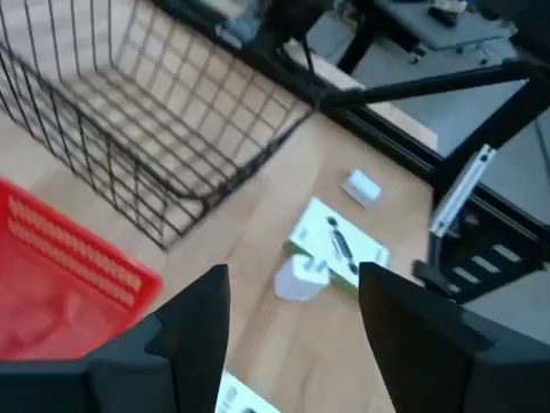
### Does the surface at (x=338, y=78) or the surface at (x=364, y=286) sit farther from the camera?
[a] the surface at (x=338, y=78)
[b] the surface at (x=364, y=286)
a

### Say whether the surface at (x=541, y=160) is located less than 2200 millimetres from the camera that shot this.
[a] No
[b] Yes
a

### what is distance of the surface at (x=445, y=347) to the camera
[a] 65 millimetres
[b] 34 millimetres
a

### Please tell me the depth of the surface at (x=139, y=82) as seen from the camera.
[a] 482 millimetres
[b] 242 millimetres
a

### Depth reading at the surface at (x=524, y=85)?
[a] 514 millimetres
[b] 2215 millimetres
[c] 836 millimetres
[d] 1361 millimetres
a

### Estimate, in the real 3D scene, the distance from the surface at (x=338, y=78) to the surface at (x=211, y=77).
[a] 395 millimetres
[b] 278 millimetres
b

### Please report the distance between the lens and the surface at (x=211, y=77).
[a] 963 millimetres
[b] 556 millimetres
[c] 1666 millimetres
[d] 2883 millimetres
b

